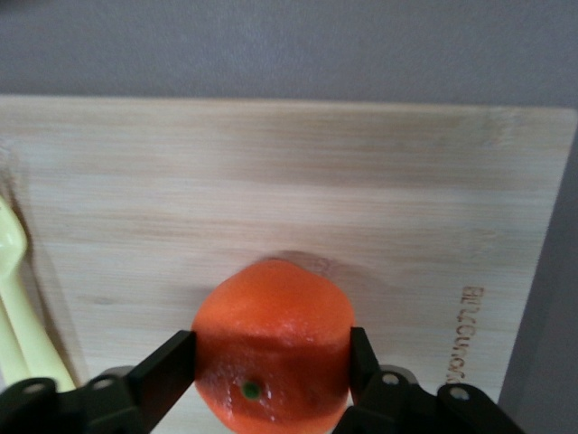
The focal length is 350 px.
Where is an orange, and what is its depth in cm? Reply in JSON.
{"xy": [272, 327], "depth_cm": 13.4}
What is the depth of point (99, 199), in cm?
17.4
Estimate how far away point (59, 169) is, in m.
0.171
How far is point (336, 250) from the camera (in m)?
0.173
